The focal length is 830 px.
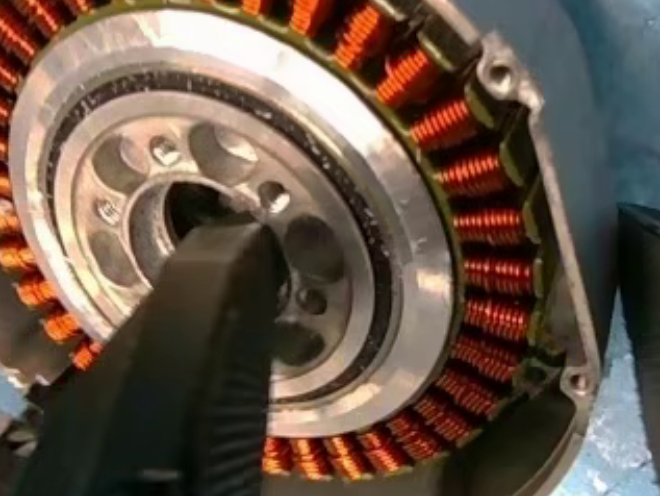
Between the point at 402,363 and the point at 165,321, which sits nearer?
the point at 165,321

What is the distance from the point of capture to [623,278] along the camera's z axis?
104 millimetres

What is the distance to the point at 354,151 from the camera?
90 millimetres

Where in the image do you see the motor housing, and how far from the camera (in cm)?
(234,190), 9.8 cm

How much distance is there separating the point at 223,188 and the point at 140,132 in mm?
12

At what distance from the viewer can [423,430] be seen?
112 millimetres

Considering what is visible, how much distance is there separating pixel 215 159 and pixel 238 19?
1.8 cm

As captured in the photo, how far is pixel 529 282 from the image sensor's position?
0.093 m

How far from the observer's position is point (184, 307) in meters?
0.082

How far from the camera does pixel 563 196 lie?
82mm

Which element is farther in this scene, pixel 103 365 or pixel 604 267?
pixel 604 267

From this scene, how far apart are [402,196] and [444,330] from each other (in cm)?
1.9

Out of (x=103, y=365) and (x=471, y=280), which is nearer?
(x=103, y=365)

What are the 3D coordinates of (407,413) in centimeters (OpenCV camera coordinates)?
(1.0, 2.2, 11.2)

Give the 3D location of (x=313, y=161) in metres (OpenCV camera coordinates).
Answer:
(-0.002, -0.010, 0.092)

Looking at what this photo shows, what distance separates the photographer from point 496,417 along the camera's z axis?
0.361 ft

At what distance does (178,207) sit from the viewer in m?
0.108

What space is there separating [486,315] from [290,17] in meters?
0.041
